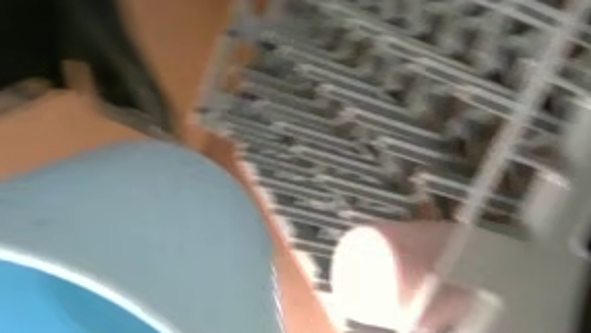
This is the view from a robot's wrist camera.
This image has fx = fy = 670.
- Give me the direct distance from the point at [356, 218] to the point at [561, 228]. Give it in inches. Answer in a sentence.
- That's roughly 9.8 inches.
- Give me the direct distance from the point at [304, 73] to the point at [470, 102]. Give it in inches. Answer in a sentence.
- That's roughly 9.5 inches.
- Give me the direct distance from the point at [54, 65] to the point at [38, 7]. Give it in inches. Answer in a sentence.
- That's roughly 1.0 inches.
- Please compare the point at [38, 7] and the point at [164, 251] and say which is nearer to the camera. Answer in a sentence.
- The point at [164, 251] is in front.
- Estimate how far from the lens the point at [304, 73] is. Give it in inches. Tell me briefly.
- Roughly 27.2 inches.
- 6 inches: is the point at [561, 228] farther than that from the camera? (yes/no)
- yes
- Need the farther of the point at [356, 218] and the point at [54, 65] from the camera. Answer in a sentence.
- That's the point at [356, 218].
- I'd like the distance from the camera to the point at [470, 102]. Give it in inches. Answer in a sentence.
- The camera is 19.1 inches from the point at [470, 102].
